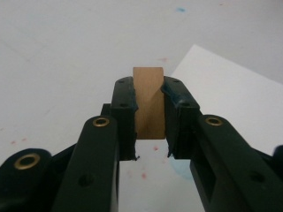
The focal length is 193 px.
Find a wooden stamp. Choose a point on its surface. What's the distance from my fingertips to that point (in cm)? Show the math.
Where the fingertips would meet: pixel (145, 97), depth ≈ 10.8 cm
Wooden stamp: pixel (148, 101), depth ≈ 10.6 cm
Forward = object depth - fingertip depth = 10.6 - 10.8 = -0.2 cm
Right of the fingertips ≈ 0.2 cm
Down from the fingertips ≈ 0.2 cm
Total distance = sqrt(forward^2 + right^2 + down^2) = sqrt((-0.2)^2 + 0.2^2 + 0.2^2) = 0.3 cm
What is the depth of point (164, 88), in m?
0.104
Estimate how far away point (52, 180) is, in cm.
6.3
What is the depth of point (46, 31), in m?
0.281
